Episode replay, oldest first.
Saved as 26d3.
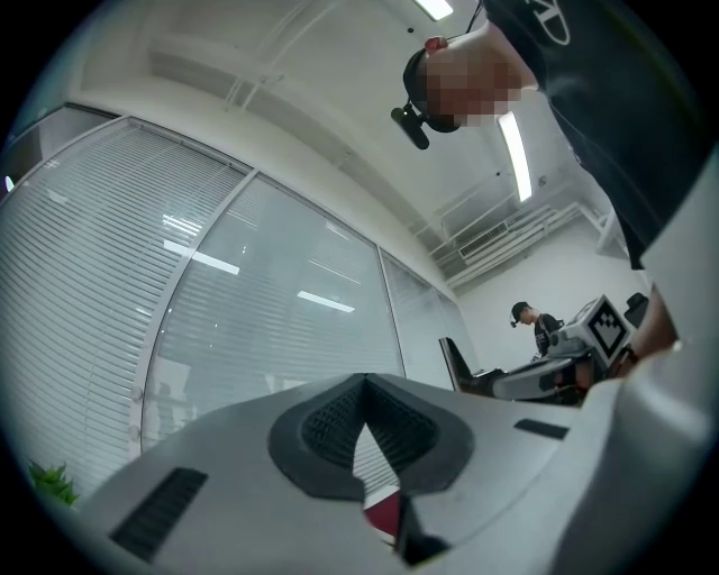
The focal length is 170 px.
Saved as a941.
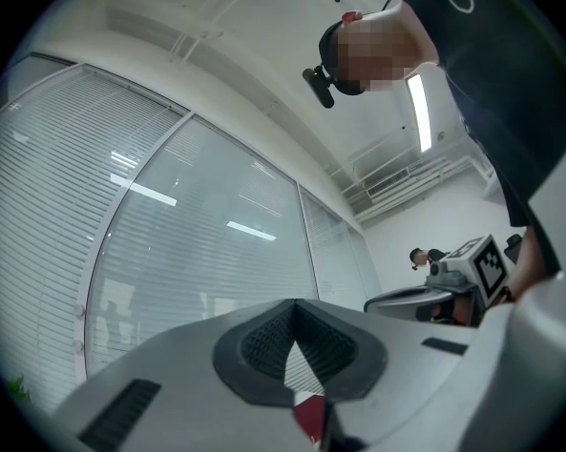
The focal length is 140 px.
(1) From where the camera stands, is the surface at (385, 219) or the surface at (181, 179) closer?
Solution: the surface at (181, 179)
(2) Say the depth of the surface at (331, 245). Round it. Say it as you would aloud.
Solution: one hundred forty-nine centimetres
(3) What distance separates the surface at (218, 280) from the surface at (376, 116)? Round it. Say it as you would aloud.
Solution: three hundred thirteen centimetres
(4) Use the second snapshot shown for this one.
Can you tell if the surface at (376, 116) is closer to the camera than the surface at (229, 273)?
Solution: no
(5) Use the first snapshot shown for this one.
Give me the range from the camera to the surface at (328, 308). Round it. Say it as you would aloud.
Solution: eighty-three centimetres
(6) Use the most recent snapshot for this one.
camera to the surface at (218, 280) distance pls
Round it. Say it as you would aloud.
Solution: fifty-five centimetres
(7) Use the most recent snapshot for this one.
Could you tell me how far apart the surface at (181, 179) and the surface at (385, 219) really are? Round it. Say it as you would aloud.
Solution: three hundred eighty-two centimetres
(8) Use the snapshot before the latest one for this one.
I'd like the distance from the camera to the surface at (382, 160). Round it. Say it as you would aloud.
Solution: one hundred ninety-three centimetres
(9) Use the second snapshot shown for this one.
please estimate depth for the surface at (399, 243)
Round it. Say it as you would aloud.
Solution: two hundred sixty-one centimetres
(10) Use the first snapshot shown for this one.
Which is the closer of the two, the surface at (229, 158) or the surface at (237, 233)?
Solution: the surface at (237, 233)
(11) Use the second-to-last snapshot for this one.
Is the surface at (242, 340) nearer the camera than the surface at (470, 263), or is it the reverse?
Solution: the surface at (242, 340)
